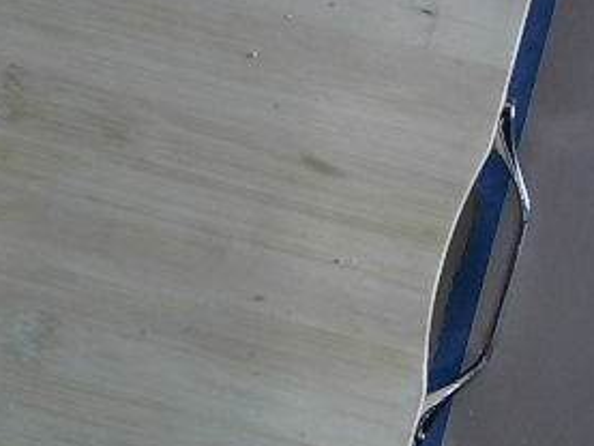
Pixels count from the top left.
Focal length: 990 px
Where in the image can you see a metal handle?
(485, 271)

